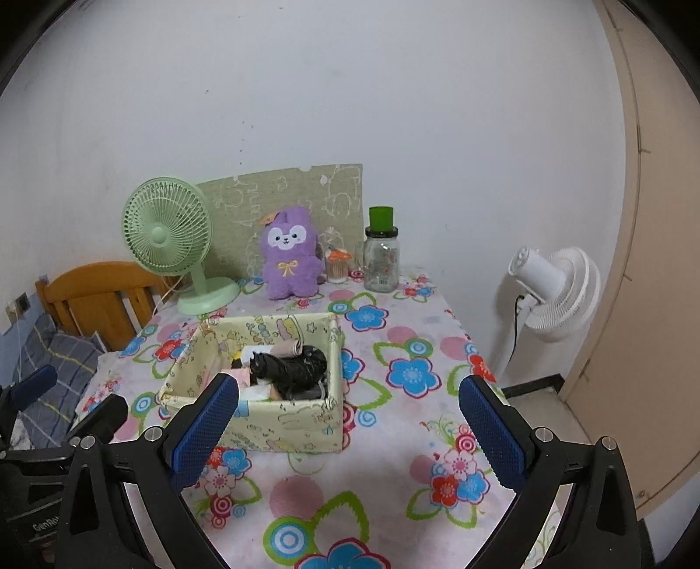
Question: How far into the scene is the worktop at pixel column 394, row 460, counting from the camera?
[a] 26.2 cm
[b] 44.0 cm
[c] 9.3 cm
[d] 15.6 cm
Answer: [a]

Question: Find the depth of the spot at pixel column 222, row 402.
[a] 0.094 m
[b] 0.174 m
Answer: [a]

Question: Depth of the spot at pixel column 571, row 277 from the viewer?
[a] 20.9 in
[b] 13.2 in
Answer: [a]

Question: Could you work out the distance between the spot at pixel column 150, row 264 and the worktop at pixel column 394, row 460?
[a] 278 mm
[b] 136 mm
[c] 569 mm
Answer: [c]

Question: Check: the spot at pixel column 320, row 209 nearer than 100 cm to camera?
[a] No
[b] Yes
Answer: [b]

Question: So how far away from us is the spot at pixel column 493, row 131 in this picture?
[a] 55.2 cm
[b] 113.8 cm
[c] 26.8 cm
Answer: [a]

